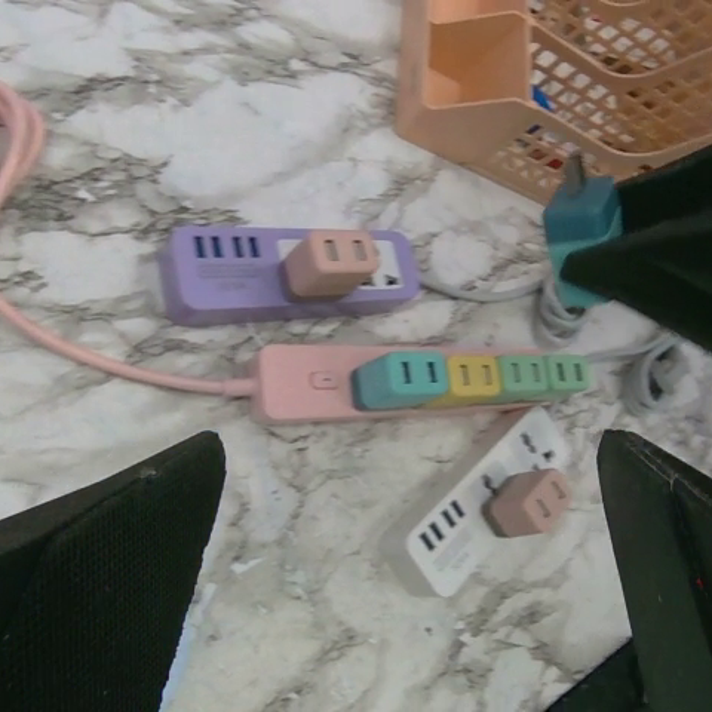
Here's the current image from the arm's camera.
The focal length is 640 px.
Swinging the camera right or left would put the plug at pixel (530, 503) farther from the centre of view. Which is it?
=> Left.
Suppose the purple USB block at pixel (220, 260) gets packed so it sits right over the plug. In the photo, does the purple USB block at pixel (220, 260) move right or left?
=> Right.
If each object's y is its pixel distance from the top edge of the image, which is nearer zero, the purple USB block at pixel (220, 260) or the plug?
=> The purple USB block.
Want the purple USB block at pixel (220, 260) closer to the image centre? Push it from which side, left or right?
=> Left.
